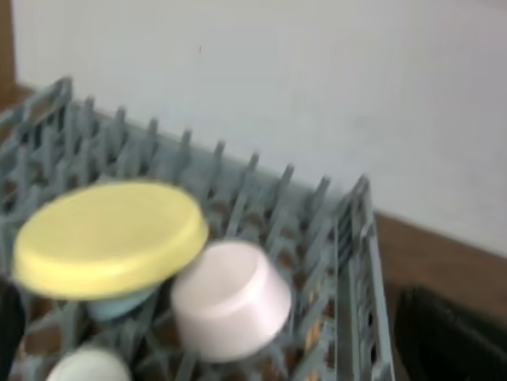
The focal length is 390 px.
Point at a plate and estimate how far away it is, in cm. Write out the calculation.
Location: (111, 239)
Endpoints: (15, 241), (206, 241)
Span in the image = 206 - 15 = 191 px
Physical span: about 16.9 cm
Depth = focal length * physical span / span in the image = 390 * 16.9 / 191 = 34.5 cm
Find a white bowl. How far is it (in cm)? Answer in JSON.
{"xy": [231, 297], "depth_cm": 33.8}
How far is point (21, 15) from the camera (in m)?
0.699
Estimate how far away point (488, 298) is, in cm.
55.7
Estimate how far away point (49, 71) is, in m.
0.738
